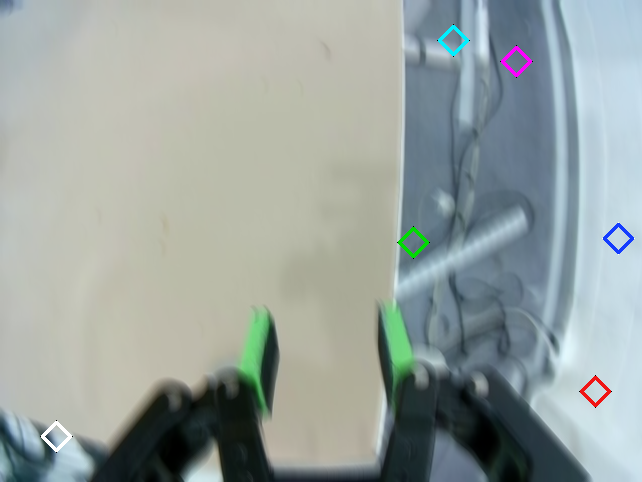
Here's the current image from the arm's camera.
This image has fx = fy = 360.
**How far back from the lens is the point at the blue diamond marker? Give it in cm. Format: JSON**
{"result_cm": 96.7}

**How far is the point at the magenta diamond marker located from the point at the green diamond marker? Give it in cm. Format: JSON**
{"result_cm": 86.5}

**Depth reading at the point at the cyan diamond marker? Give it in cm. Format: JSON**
{"result_cm": 117.2}

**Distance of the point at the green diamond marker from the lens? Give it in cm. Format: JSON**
{"result_cm": 126.4}

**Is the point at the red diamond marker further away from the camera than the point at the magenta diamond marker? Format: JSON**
{"result": false}

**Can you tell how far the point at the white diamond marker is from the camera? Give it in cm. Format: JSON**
{"result_cm": 37.4}

